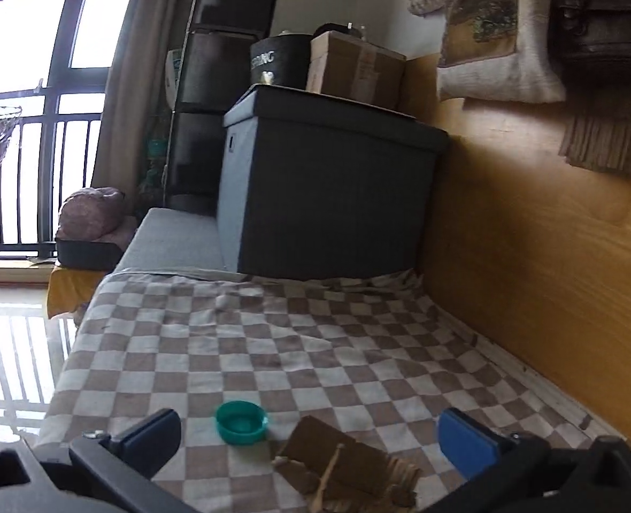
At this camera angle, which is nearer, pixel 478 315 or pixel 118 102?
pixel 478 315

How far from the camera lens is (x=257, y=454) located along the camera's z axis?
0.323 meters

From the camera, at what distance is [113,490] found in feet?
0.195

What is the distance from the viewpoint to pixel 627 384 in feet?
1.145

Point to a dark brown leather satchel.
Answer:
(625, 29)

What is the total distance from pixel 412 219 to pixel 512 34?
426mm

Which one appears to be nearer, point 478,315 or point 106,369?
point 106,369

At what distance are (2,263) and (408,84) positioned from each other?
7.305ft

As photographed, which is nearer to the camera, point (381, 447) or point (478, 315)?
point (381, 447)

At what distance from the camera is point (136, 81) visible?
166.1 centimetres

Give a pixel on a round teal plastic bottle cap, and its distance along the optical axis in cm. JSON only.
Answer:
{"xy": [241, 423], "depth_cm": 35.3}

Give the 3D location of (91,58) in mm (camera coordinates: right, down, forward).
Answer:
(-1182, -1114, 1708)

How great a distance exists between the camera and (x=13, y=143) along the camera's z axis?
1.668 metres

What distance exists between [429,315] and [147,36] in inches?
70.82

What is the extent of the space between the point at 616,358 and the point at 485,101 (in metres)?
0.490

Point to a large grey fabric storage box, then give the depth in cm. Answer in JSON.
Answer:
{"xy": [331, 189], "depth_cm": 70.8}

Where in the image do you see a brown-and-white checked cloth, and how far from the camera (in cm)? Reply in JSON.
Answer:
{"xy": [251, 350], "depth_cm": 50.3}

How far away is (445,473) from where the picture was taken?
326 mm

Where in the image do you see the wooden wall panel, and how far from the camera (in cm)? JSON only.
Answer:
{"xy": [572, 264], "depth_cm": 45.9}

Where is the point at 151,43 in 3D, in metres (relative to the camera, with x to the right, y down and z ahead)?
(-0.774, -1.057, 1.609)

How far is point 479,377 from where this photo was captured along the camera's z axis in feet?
1.707

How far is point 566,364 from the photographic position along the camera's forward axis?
0.447 meters
